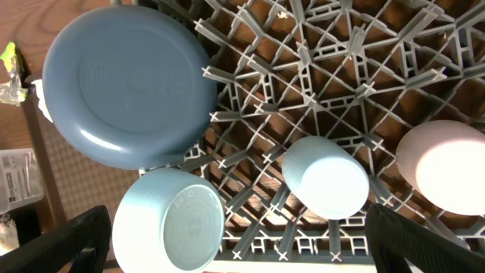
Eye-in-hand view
- distance gripper fingertips→the grey lattice dishwasher rack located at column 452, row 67?
(a) 11.8 inches
(b) 19.3 inches
- (a)
